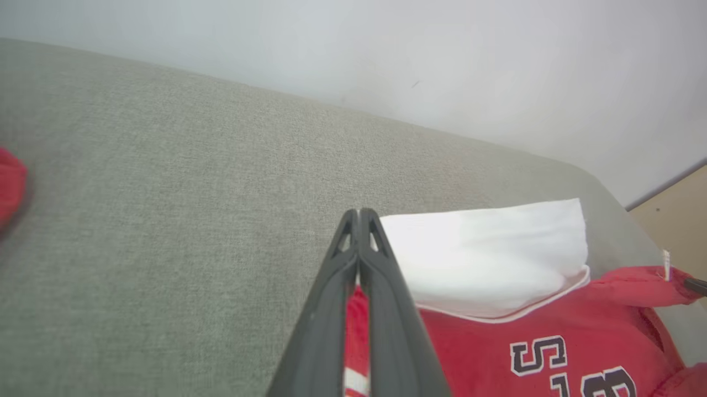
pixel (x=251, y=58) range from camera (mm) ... 414
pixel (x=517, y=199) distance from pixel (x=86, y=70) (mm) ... 490
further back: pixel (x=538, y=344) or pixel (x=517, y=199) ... pixel (x=517, y=199)
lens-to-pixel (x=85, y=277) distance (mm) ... 133
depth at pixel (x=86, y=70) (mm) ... 235
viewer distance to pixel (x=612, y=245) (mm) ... 382
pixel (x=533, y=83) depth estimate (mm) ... 547
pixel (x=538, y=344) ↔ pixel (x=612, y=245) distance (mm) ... 293
